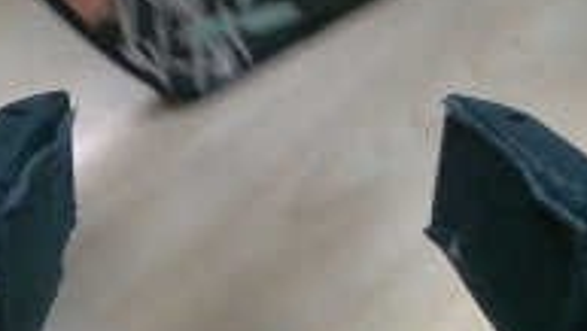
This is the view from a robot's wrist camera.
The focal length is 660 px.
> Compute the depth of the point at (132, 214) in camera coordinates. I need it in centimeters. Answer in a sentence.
The depth of the point at (132, 214) is 15.1cm.
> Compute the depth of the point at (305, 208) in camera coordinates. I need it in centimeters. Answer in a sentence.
The depth of the point at (305, 208) is 15.9cm.
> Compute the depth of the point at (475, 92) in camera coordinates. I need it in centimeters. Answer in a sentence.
The depth of the point at (475, 92) is 19.2cm.
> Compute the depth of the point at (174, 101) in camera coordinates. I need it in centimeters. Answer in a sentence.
The depth of the point at (174, 101) is 17.3cm.
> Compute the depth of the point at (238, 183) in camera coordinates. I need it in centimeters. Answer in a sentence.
The depth of the point at (238, 183) is 16.1cm.
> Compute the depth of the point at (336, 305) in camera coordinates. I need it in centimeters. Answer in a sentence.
The depth of the point at (336, 305) is 14.6cm.
